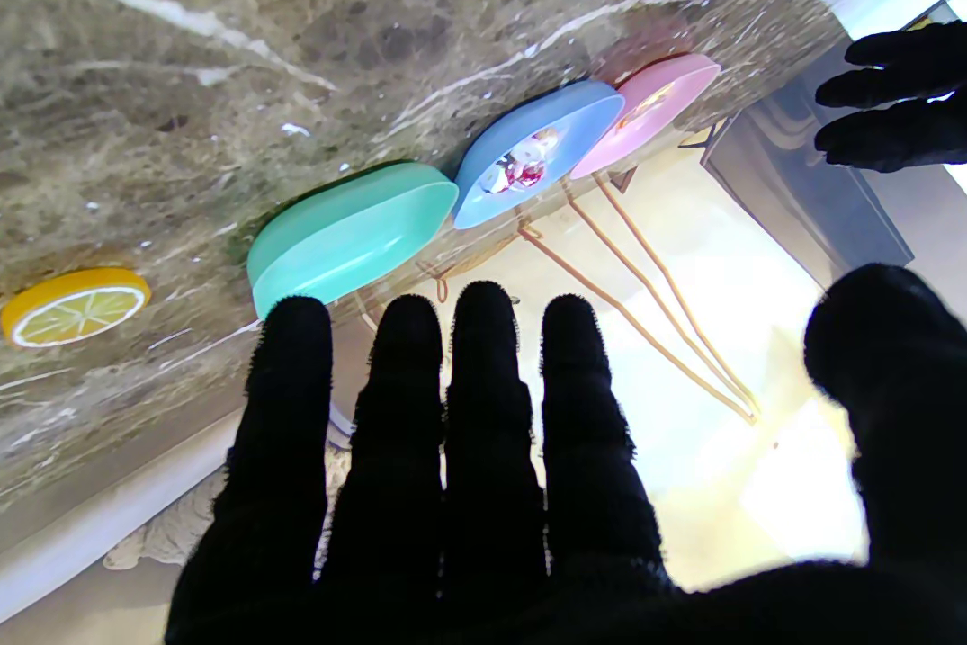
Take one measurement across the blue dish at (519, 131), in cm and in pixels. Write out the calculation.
Actual size ≈ 12.2 cm
Edge pixels: (458, 192), (619, 94)
Apparent size = √((619 − 458)² + (192 − 94)²) = 188 px
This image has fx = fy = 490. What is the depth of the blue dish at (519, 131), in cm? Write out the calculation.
Distance from the camera = focal length × actual size ÷ apparent size = 490 × 12.2 ÷ 188 = 31.8 cm
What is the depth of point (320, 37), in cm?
15.7
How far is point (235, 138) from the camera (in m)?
0.176
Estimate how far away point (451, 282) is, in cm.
69.2
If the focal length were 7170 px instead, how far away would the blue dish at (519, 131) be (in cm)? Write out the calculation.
Distance from the camera = focal length × actual size ÷ apparent size = 7170 × 12.2 ÷ 188 = 465.3 cm
